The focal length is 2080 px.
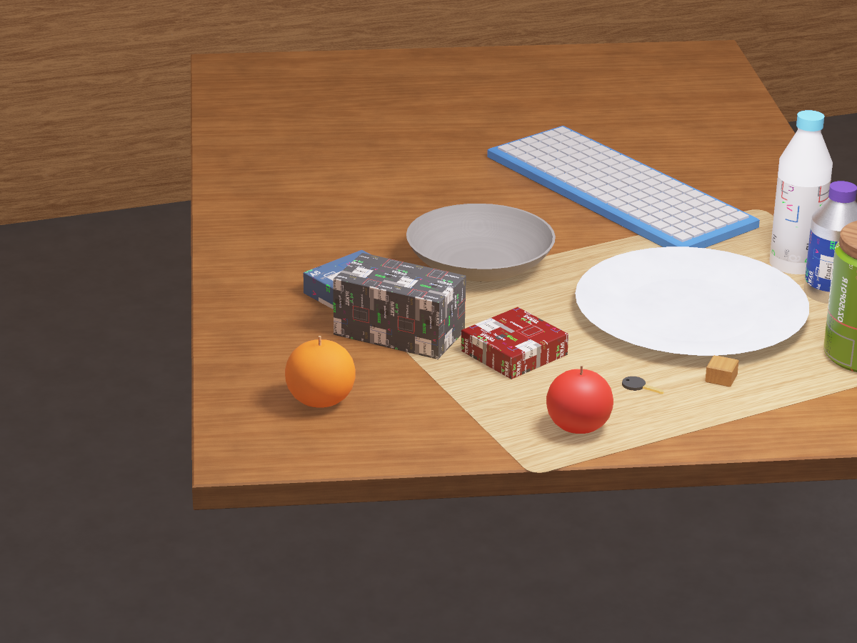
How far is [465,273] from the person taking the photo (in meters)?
2.330

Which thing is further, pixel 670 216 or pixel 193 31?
pixel 193 31

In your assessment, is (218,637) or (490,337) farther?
(218,637)

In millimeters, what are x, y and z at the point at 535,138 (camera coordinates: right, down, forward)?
(140, -238, 2700)

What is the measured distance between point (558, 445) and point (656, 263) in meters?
0.403

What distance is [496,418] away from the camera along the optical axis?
2112mm

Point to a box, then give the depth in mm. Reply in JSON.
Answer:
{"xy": [514, 342], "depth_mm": 2196}

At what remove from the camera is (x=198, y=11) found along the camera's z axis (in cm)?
434.9

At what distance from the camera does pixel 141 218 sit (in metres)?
4.460

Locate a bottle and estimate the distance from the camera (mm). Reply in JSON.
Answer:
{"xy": [799, 193], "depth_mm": 2355}

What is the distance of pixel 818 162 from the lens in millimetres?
2343

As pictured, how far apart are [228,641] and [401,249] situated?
3.118ft

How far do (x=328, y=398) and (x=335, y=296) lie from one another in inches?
6.86

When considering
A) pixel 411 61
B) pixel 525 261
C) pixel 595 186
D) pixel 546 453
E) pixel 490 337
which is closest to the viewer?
pixel 546 453

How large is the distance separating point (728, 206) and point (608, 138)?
10.93 inches

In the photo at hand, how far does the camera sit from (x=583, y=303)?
2.299 metres

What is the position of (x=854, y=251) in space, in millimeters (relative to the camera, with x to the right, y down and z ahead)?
(440, -73, 2145)

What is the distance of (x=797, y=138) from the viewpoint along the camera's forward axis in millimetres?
2347

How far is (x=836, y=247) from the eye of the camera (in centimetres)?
218.1
